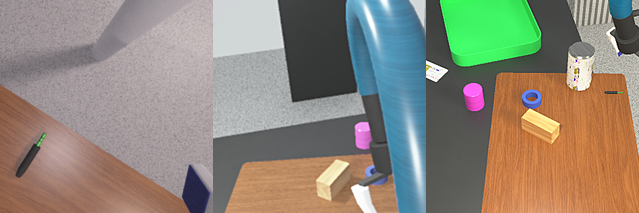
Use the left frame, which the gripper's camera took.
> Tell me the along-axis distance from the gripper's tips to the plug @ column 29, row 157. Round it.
About 0.09 m.
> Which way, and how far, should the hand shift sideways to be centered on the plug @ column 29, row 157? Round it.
Left by 0.04 m.
